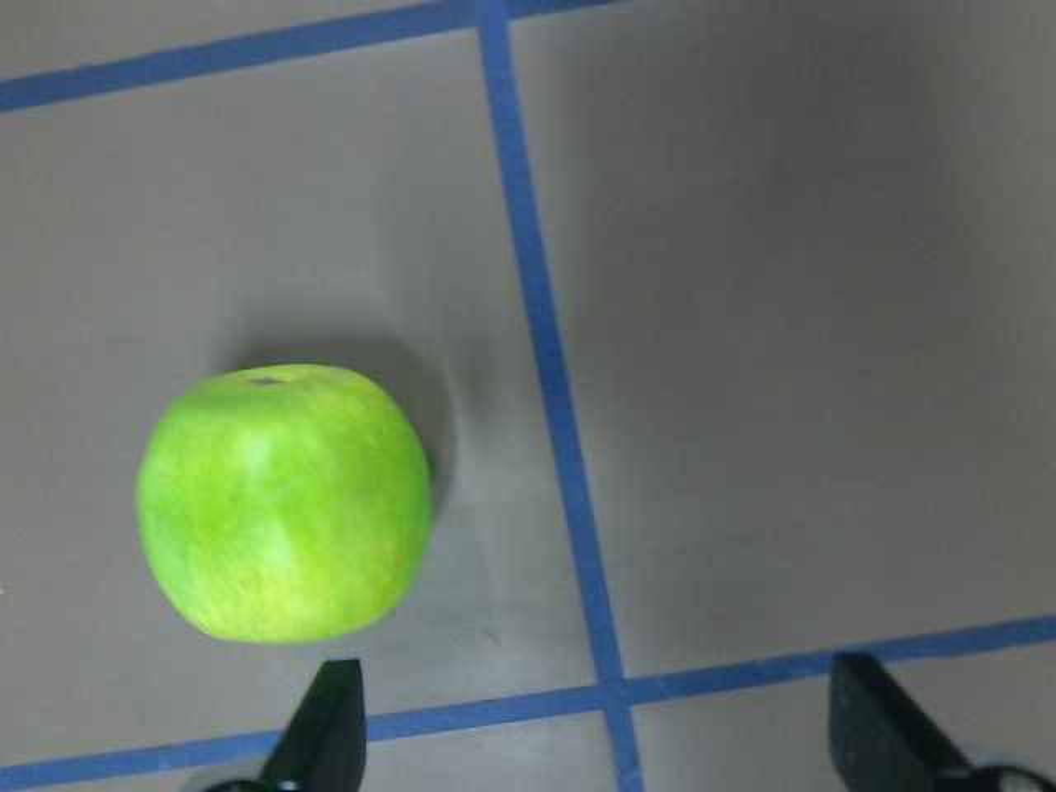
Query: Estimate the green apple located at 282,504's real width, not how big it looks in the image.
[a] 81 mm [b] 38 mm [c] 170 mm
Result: [a] 81 mm
